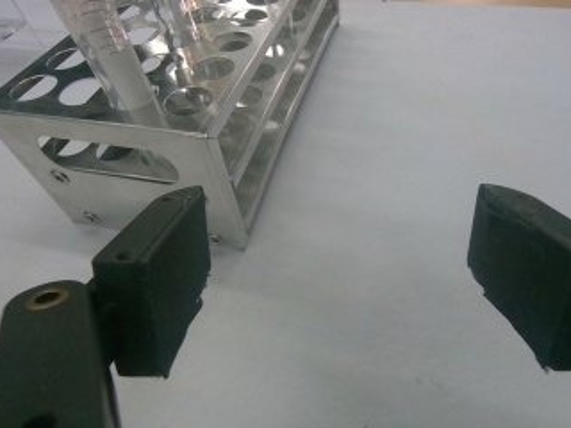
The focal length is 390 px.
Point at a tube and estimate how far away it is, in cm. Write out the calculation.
Position in the image: (113, 61)
Opposite edges: (87, 60), (126, 37)
Apparent size = √((126 − 87)² + (60 − 37)²) = 45 px
Actual size ≈ 1.6 cm
Distance from the camera = focal length × actual size ÷ apparent size = 390 × 1.6 ÷ 45 = 13.9 cm
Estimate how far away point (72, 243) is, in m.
0.201
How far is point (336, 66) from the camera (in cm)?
29.7
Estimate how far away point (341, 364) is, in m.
0.155
